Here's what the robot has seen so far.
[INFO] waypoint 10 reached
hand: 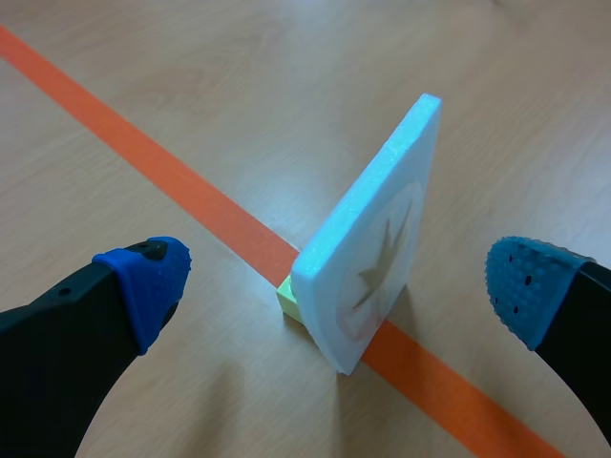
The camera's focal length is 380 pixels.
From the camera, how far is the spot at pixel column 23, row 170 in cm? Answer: 21
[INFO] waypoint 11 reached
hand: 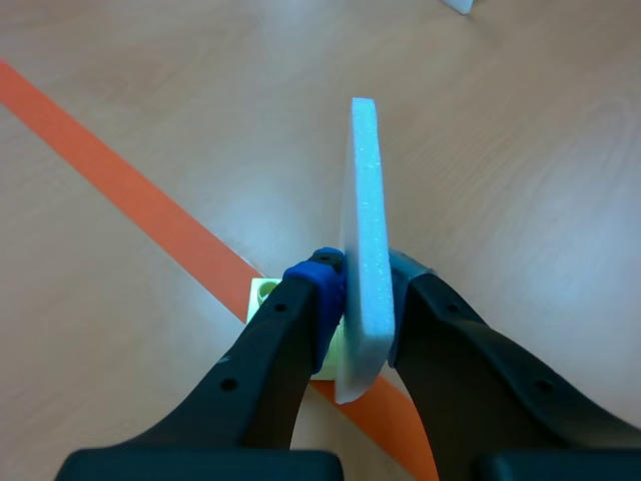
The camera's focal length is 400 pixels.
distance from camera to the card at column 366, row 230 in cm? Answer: 9
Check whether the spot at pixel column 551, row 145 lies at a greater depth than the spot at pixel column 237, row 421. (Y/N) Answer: Y
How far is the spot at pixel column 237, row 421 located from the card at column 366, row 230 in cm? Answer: 5
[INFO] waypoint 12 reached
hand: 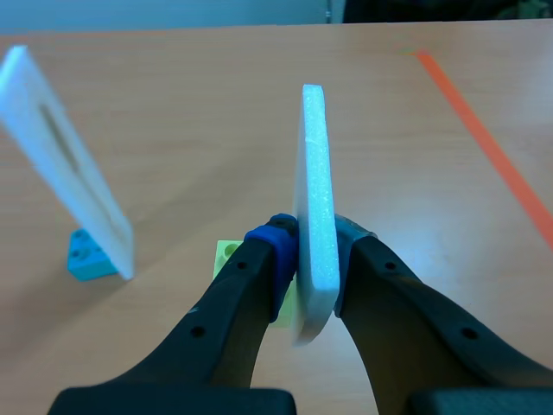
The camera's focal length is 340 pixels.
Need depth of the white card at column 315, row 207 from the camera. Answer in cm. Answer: 9
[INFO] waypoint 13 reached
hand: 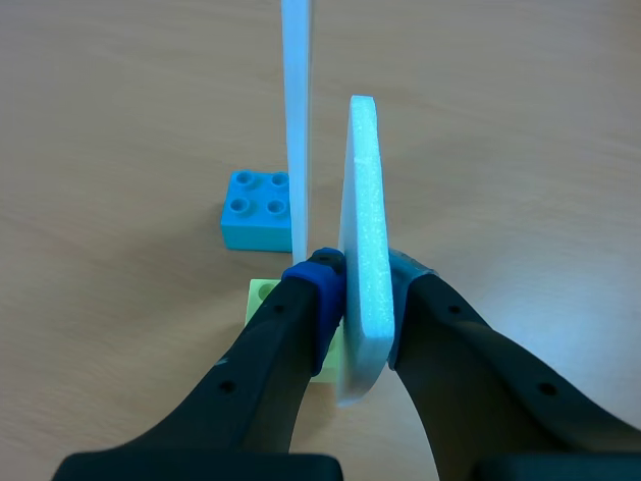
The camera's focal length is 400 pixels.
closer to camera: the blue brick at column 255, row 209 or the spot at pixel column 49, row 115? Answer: blue brick at column 255, row 209
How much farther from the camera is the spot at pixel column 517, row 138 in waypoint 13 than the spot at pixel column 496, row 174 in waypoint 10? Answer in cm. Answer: 4
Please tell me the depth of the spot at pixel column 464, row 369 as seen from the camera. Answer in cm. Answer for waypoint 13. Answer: 8
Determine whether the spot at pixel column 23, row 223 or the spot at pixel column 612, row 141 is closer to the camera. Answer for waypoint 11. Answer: spot at pixel column 23, row 223
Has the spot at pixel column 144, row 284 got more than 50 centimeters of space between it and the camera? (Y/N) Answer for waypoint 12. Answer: N
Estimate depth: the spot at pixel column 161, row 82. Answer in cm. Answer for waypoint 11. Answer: 23
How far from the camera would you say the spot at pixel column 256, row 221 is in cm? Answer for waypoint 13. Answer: 17
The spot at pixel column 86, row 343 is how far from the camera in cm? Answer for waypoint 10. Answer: 7
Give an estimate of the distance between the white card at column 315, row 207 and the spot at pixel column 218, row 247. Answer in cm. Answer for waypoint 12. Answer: 17
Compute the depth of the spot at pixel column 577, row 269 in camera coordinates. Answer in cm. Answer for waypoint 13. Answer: 19
